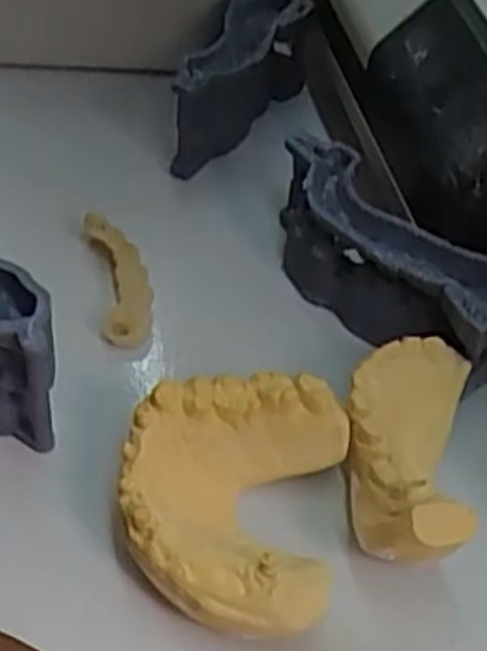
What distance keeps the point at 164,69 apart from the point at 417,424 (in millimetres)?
176

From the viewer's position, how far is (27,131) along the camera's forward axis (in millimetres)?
337

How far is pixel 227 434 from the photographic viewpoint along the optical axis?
0.233 m

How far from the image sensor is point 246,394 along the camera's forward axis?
0.232 m

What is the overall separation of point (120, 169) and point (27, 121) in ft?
0.135

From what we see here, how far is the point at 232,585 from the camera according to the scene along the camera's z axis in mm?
205

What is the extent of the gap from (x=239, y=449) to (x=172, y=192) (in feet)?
0.374

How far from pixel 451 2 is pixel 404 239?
0.071 meters

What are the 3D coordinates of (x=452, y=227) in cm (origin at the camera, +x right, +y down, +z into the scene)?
(5.7, -2.6, 25.5)

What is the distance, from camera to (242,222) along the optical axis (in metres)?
0.308

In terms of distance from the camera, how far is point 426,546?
0.670 feet

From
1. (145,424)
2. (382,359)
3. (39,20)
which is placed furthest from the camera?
(39,20)

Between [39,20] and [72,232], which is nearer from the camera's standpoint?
[72,232]

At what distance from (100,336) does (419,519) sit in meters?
0.112

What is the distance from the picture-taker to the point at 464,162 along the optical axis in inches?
9.84

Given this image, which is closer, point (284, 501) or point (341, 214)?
point (284, 501)

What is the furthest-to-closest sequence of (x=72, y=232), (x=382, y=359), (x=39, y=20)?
1. (x=39, y=20)
2. (x=72, y=232)
3. (x=382, y=359)

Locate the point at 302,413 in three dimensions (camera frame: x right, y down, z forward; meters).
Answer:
(0.015, 0.022, 0.233)

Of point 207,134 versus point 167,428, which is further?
point 207,134

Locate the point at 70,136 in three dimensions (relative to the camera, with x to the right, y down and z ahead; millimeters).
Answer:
(-60, -66, 336)

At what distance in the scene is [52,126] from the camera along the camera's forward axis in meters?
0.339

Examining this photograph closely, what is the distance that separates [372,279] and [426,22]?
7.7 cm

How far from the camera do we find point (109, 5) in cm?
33.2
